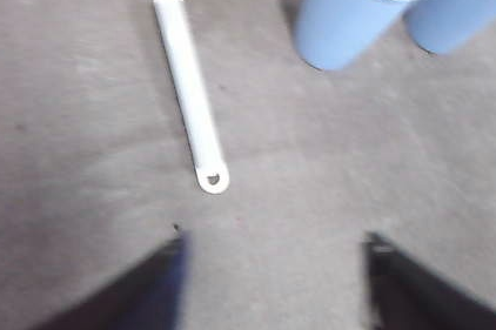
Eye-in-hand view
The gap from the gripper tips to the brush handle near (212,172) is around 9.7 inches.
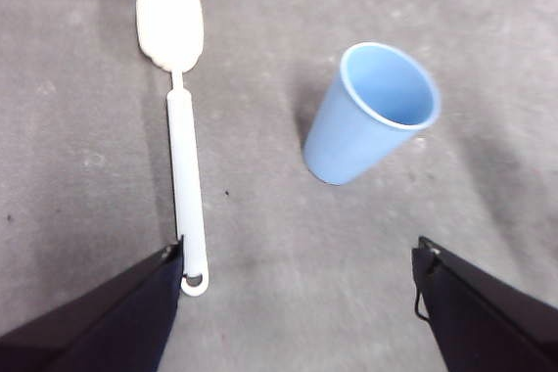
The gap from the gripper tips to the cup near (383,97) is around 10.9 inches.
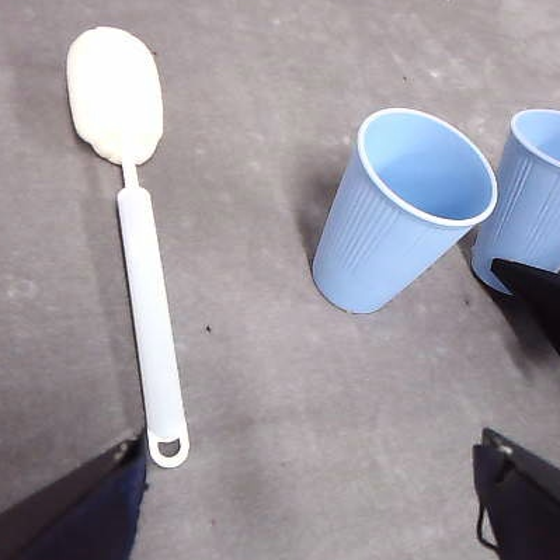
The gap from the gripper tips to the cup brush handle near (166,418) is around 7.7 inches.
